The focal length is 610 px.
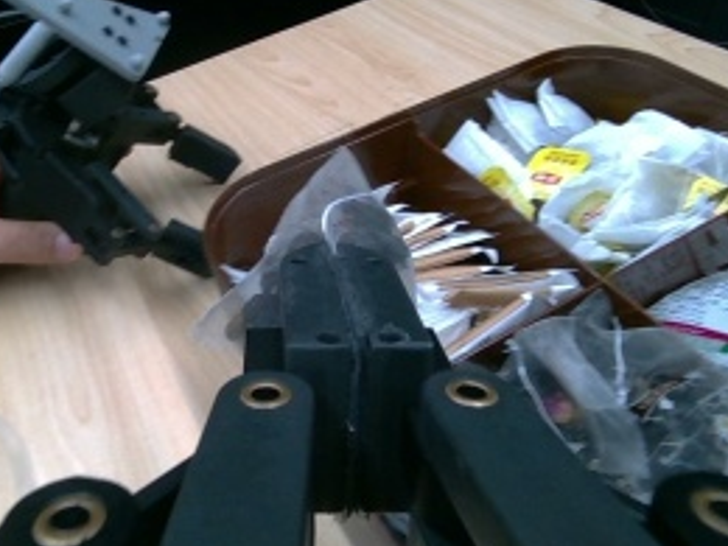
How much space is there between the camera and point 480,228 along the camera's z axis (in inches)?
11.32

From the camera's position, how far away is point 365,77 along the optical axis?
447 millimetres

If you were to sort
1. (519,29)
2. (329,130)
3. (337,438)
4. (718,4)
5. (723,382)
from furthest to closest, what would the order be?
1. (718,4)
2. (519,29)
3. (329,130)
4. (723,382)
5. (337,438)

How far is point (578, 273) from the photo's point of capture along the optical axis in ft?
0.82

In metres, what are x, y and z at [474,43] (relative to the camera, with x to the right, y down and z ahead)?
(0.083, -0.175, 0.472)

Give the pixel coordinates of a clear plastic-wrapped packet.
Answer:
[315, 203]

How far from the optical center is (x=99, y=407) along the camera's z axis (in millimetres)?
267

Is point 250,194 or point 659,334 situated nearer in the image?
point 659,334

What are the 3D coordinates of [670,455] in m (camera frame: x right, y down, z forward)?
(0.092, 0.055, 0.200)

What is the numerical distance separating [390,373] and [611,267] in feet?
0.68

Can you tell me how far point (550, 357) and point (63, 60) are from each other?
0.732 ft

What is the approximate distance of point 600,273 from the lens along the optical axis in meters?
0.26

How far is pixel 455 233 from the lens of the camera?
290mm

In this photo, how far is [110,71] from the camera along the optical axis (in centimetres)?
24.5

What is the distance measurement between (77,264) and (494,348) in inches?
9.15

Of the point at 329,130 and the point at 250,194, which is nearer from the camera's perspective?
the point at 250,194

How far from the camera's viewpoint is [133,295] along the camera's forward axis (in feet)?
1.02
